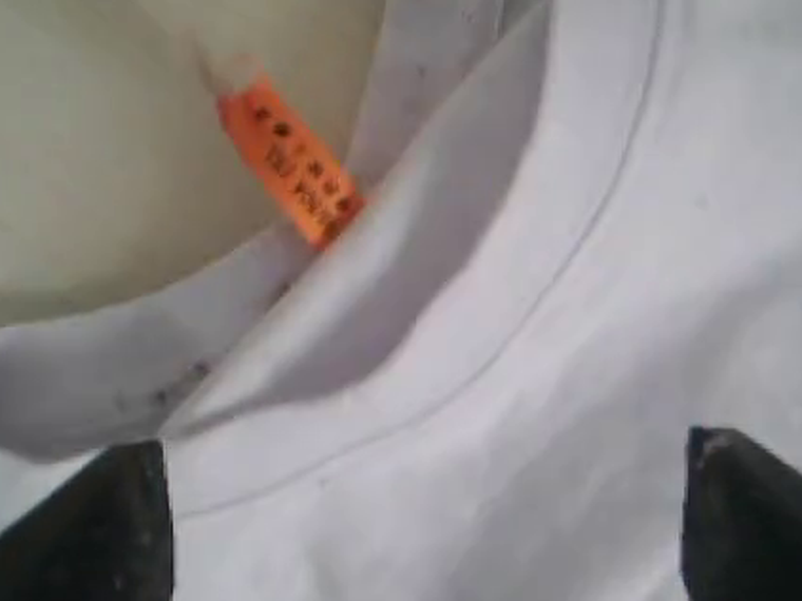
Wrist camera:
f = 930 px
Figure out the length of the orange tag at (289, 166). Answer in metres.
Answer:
0.034 metres.
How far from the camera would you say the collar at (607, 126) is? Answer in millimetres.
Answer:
187 millimetres.
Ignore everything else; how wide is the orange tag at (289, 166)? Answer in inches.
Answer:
0.5 inches.
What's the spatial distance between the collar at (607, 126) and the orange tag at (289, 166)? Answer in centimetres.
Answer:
6.4 centimetres.
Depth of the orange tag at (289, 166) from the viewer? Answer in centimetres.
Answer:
18.0 centimetres.
